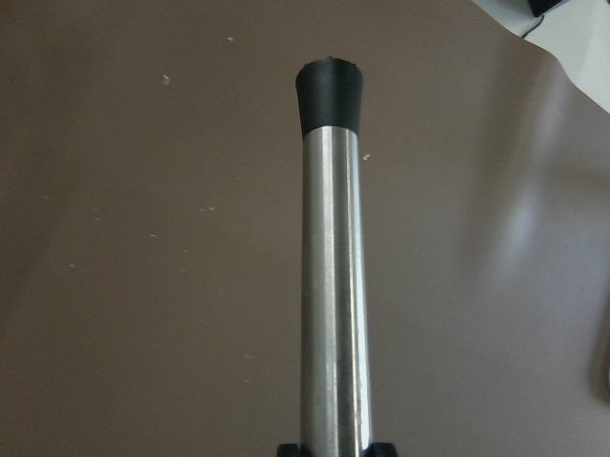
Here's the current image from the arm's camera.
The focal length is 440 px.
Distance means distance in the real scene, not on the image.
- est. distance pixel <492, 240> to pixel <98, 259>: 37.4 centimetres
- viewer distance to pixel <50, 168>: 31.0 centimetres
- pixel <227, 256> depth estimate: 35.9 centimetres
- est. distance pixel <144, 347> to pixel <284, 80>: 24.3 centimetres
- pixel <492, 240> distance to camera: 46.4 centimetres
